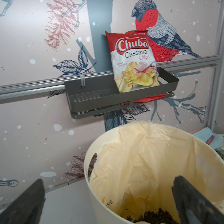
- How far should I advance the hand so its fingertips are level with the yellowish liner at column 144, row 166?
- 232 mm.
- how far left-right is the yellowish liner at column 144, row 166 relative to the hand
- Right: 114 mm.
